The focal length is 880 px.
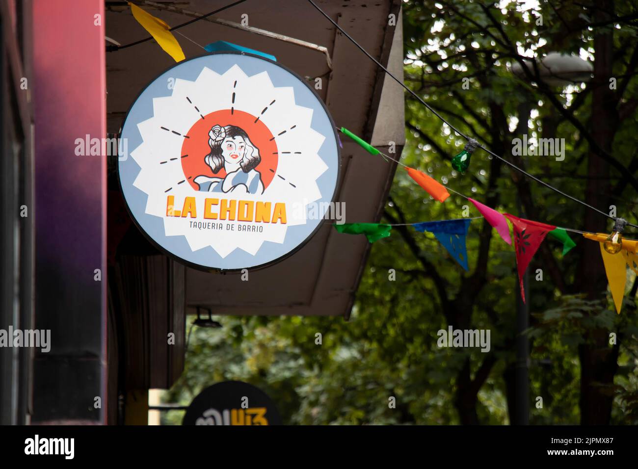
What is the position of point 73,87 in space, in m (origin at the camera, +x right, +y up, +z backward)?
(-1.05, 0.63, -3.75)

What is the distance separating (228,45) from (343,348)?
17741 millimetres

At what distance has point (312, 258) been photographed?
32.0 feet

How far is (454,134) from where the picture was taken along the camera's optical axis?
563 inches

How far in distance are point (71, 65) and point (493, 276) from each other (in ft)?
33.9

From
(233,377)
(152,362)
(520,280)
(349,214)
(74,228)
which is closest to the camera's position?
(74,228)

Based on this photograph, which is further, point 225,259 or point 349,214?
point 349,214

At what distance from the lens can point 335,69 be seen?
21.7ft

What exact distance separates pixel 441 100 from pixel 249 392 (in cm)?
521

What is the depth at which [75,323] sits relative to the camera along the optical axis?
360 cm

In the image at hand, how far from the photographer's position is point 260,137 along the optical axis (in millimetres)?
4738

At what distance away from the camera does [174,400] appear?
26562mm

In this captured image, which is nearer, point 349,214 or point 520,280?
point 520,280

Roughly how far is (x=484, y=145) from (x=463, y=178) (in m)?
0.77

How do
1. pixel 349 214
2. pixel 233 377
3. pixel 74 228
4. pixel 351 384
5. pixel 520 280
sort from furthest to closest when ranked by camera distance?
pixel 233 377 > pixel 351 384 > pixel 349 214 > pixel 520 280 > pixel 74 228

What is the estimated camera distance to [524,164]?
1172 centimetres

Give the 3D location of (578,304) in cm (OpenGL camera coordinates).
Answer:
(260, -70, -878)

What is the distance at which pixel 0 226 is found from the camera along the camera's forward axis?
3.10 m

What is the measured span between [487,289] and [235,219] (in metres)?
9.51

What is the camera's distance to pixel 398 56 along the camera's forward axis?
298 inches

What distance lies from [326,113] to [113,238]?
1630 mm

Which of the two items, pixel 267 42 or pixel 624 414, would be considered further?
pixel 624 414

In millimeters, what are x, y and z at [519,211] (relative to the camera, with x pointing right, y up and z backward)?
(2612, 297, -11438)
